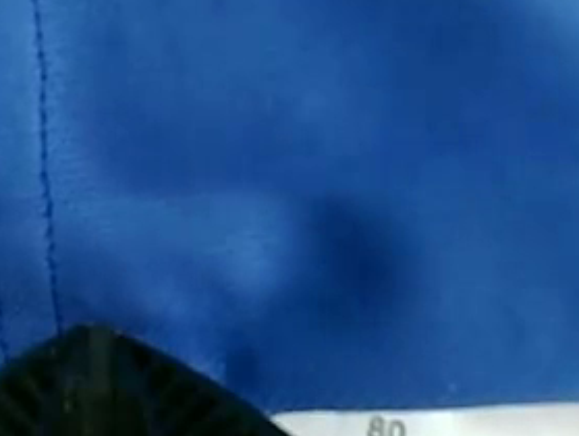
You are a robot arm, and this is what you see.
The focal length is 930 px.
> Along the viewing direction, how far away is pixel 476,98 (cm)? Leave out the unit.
12.1
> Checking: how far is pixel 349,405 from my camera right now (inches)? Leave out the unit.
4.9
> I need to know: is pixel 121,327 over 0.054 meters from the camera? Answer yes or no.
yes
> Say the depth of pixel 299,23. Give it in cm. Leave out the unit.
11.9
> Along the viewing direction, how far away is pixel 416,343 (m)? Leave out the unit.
0.123
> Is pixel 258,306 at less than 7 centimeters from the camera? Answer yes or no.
no
